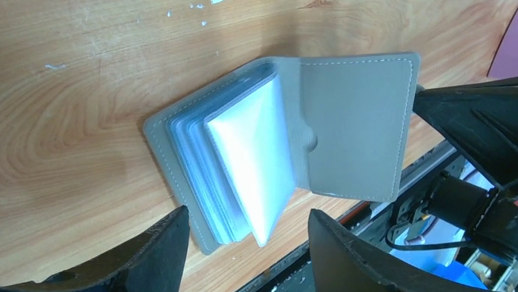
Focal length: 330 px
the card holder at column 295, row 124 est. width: 3.7 inches
